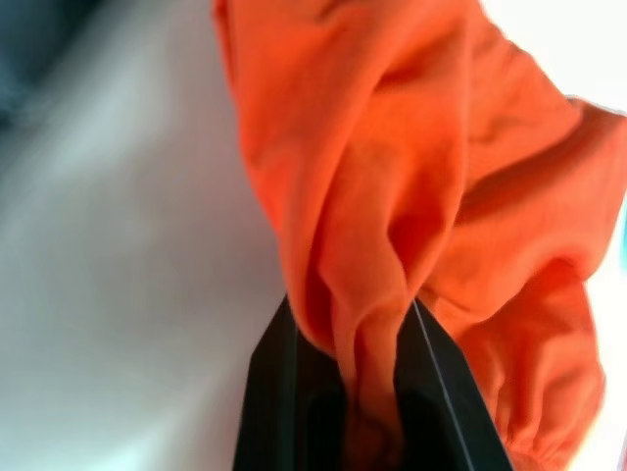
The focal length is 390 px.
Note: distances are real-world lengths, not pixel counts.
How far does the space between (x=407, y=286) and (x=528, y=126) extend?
0.090 meters

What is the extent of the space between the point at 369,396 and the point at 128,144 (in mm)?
81

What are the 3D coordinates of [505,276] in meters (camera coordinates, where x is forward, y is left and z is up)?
(0.108, -0.055, -0.011)

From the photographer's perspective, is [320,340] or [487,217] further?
[487,217]

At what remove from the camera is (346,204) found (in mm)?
62

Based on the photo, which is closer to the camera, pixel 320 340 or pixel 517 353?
pixel 320 340

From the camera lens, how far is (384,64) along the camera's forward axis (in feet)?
0.231

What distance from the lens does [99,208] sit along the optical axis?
9.5 centimetres

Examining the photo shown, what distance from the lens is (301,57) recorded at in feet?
0.237

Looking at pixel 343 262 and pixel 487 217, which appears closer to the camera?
pixel 343 262

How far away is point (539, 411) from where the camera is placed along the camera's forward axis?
120 mm

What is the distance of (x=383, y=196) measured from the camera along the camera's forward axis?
6.3 cm

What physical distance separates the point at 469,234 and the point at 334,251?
0.185ft

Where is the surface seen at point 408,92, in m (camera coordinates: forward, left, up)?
(0.073, -0.019, 0.027)

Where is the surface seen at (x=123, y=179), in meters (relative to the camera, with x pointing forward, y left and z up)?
(0.097, 0.046, 0.014)

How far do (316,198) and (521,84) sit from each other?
102mm

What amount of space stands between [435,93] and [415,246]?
3.1 centimetres

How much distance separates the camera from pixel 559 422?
0.403ft

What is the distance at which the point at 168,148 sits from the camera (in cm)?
9.9

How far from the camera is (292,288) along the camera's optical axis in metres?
0.064
